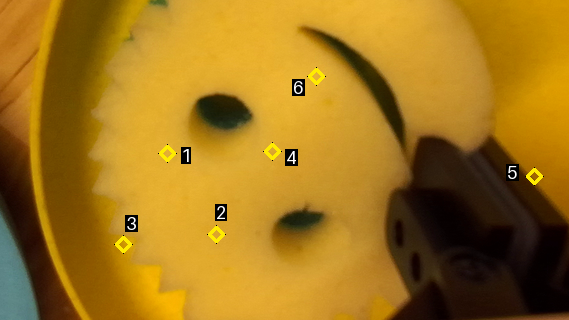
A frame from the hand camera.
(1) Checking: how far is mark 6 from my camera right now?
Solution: 15.1 centimetres
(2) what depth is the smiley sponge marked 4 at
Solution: 15.7 centimetres
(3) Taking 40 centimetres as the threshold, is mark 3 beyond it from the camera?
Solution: nope
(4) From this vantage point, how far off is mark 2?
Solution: 16.4 centimetres
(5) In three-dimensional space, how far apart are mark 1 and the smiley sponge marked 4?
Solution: 2.5 centimetres
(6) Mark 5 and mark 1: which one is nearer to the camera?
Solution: mark 1
